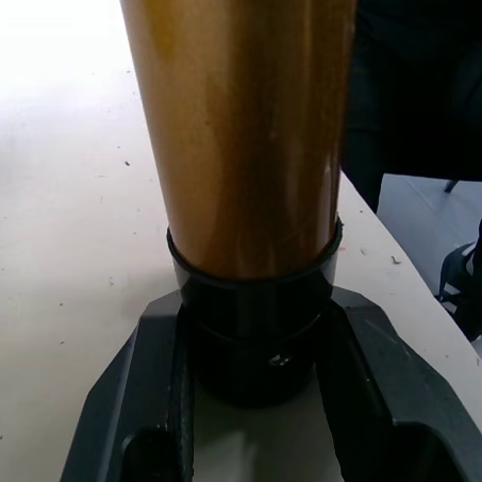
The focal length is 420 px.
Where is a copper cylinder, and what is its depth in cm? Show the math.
Pixel: (249, 212)
Edge pixels: (151, 140), (341, 140)
Apparent size = 341 - 151 = 190 px
True size: about 2.7 cm
Depth = focal length * true size / apparent size = 420 * 2.7 / 190 = 6.0 cm
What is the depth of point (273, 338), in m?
0.07
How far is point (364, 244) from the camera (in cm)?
13.4
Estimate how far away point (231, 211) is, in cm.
5.9
